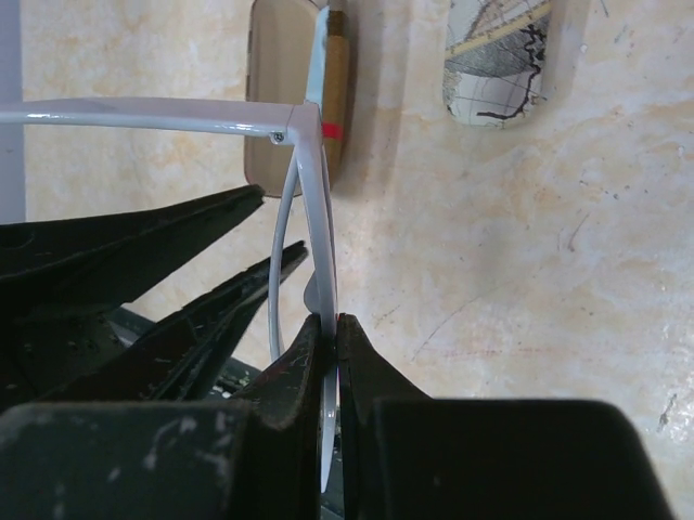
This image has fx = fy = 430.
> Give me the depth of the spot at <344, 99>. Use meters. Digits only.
0.306
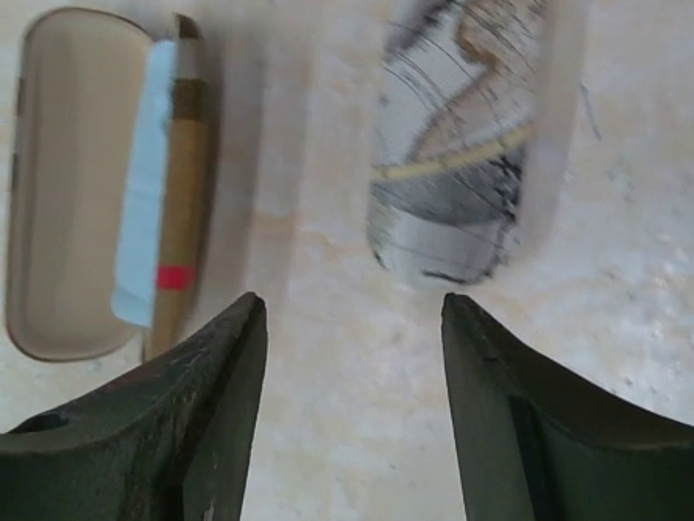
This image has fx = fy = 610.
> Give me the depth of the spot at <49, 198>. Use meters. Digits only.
0.278
